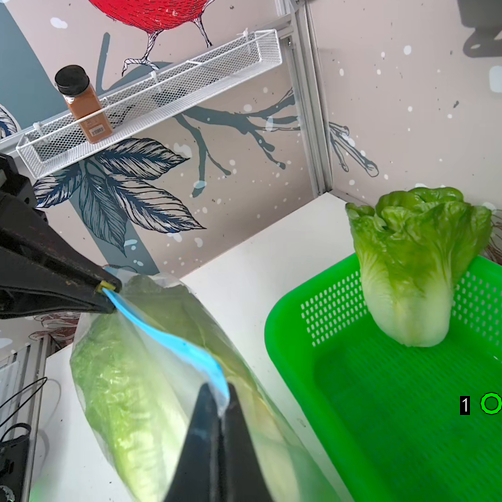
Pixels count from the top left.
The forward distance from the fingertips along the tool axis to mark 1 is 15.7 centimeters.
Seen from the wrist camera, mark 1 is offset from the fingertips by 29.5 centimeters right.
